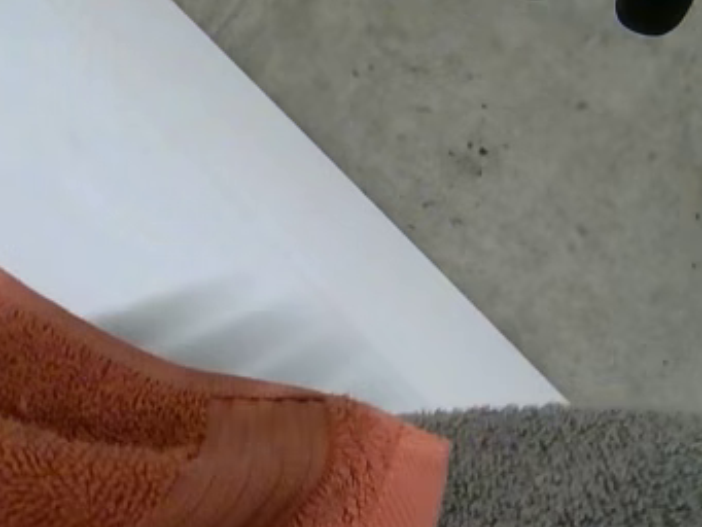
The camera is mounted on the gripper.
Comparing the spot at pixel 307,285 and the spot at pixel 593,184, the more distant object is the spot at pixel 593,184.
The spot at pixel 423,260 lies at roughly 56 cm from the camera.
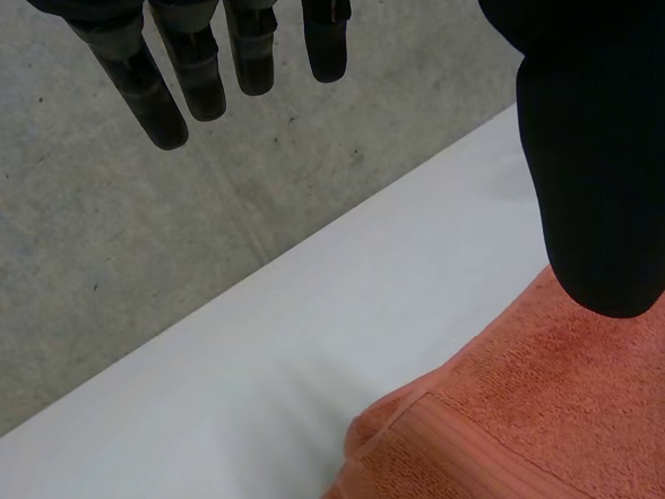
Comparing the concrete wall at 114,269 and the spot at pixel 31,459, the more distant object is the concrete wall at 114,269.
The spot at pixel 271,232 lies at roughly 67 cm from the camera.
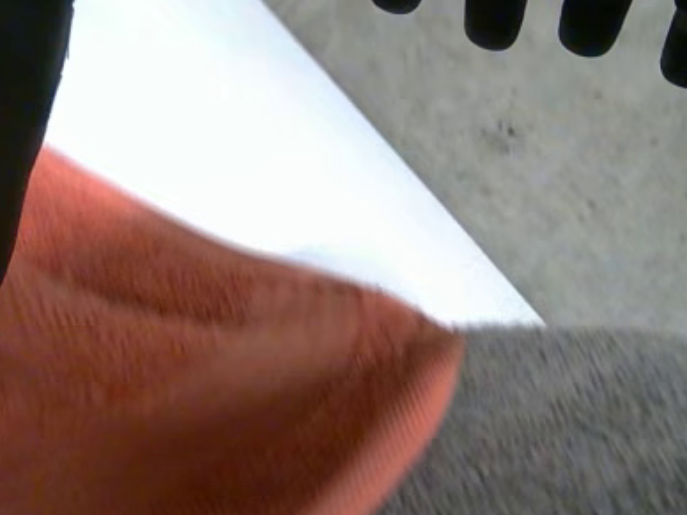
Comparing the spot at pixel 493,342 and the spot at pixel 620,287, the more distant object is the spot at pixel 620,287.
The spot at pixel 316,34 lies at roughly 59 cm from the camera.
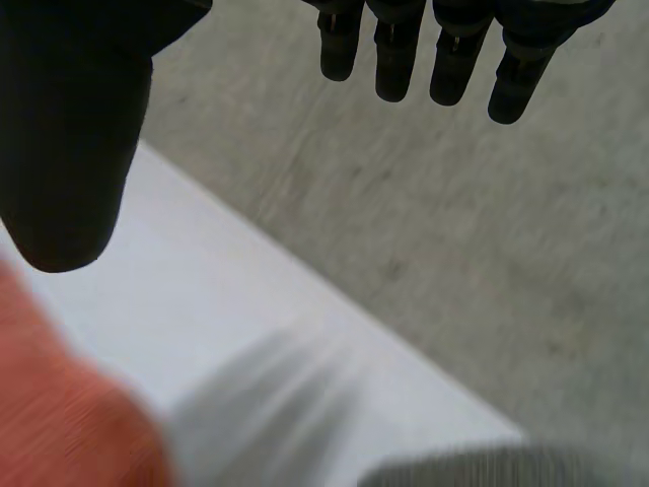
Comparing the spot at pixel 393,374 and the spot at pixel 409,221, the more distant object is the spot at pixel 409,221.
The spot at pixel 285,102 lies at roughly 56 cm from the camera.
